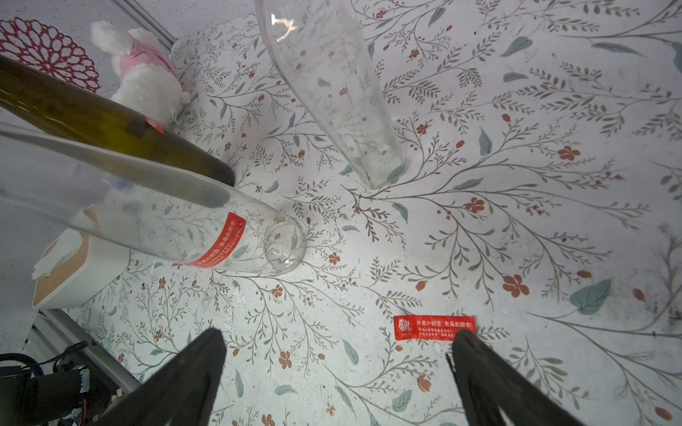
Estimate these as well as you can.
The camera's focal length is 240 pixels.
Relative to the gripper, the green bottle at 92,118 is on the left.
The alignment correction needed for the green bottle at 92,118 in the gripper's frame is 10.4 in to the left and 2.1 in up.
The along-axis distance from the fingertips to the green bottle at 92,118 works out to 8.0 in.
